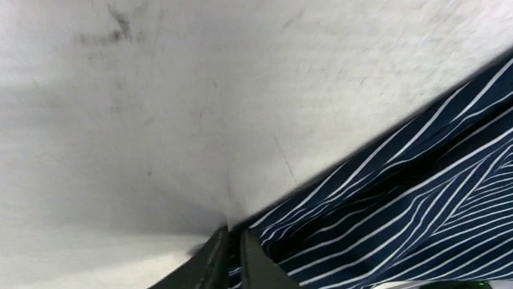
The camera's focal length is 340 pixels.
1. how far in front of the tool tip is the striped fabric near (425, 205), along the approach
0.009 metres
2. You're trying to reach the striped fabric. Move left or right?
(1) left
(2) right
(2) right
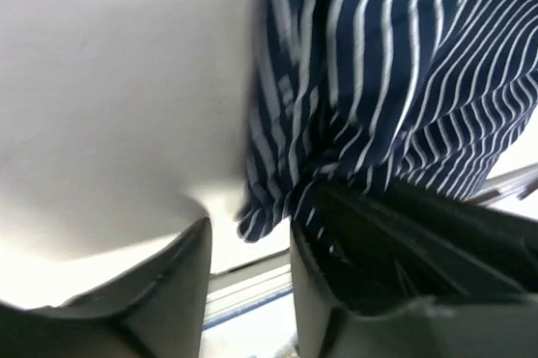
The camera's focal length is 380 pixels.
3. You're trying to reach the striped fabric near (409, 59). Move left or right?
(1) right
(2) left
(1) right
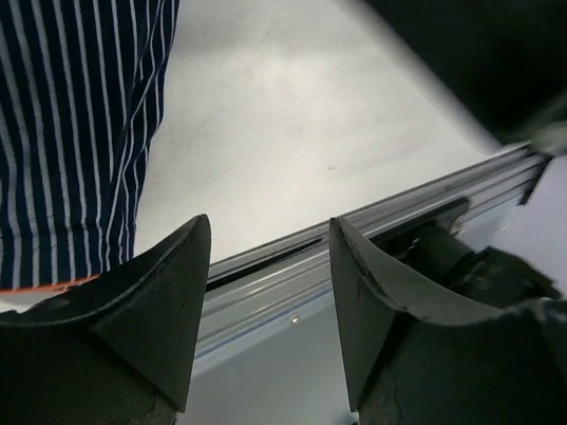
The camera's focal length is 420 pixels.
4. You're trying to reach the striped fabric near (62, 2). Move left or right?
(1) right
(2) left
(2) left
